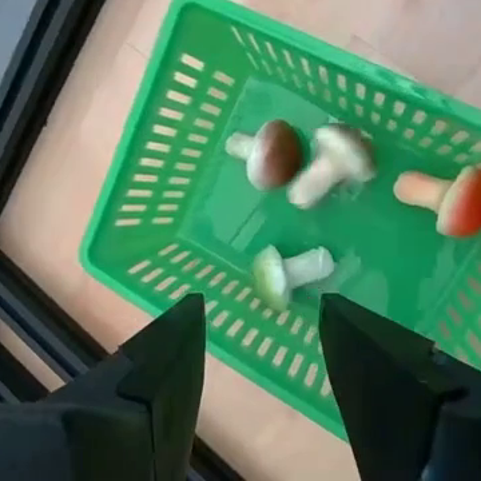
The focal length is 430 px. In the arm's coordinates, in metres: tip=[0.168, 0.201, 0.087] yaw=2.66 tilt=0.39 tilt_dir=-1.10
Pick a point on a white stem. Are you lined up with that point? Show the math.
White stem: at (309, 267)
Going straight down, the gripper lands at: (310, 266)
Offset right in the picture ≈ 0.000 m
Offset up in the picture ≈ 0.000 m
Picture right, in the arm's axes = (cos(yaw), sin(yaw)) = (cos(2.66), sin(2.66)) = (-0.886, 0.463)
Picture up, in the arm's axes = (-sin(yaw), cos(yaw)) = (-0.463, -0.886)
Move = offset right × picture right + offset up × picture up = 0.000 × (-0.886, 0.463) + 0.000 × (-0.463, -0.886) = (0.000, 0.000) m
Target = tip + move = (0.168, 0.201) + (0.000, 0.000) = (0.168, 0.201) m
Length of the move = √(0.000² + 0.000²) = 0.000 m
Lined up (within 0.02 m)? 0.000 < 0.02, so yes
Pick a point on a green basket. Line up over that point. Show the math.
Green basket: at (478, 291)
Going straight down, the gripper lands at: (310, 266)
Offset right in the picture ≈ 0.065 m
Offset up in the picture ≈ -0.007 m
Picture right, in the arm's axes = (cos(yaw), sin(yaw)) = (cos(2.66), sin(2.66)) = (-0.886, 0.463)
Picture up, in the arm's axes = (-sin(yaw), cos(yaw)) = (-0.463, -0.886)
Move = offset right × picture right + offset up × picture up = 0.065 × (-0.886, 0.463) + (-0.007) × (-0.463, -0.886) = (-0.054, 0.036) m
Target = tip + move = (0.168, 0.201) + (-0.054, 0.036) = (0.114, 0.237) m
Length of the move = √((-0.054)² + 0.036²) = 0.065 m
Lined up before the move (within 0.02 m)? 0.065 ≥ 0.02, so no
